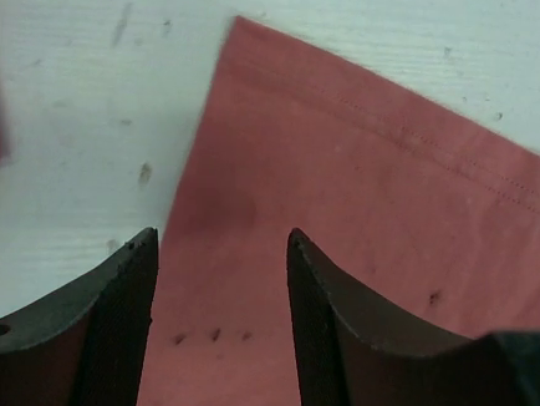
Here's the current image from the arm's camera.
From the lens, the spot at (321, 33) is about 17.3 centimeters away.
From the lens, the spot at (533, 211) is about 20.1 centimeters away.
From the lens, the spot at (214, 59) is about 17.1 centimeters away.
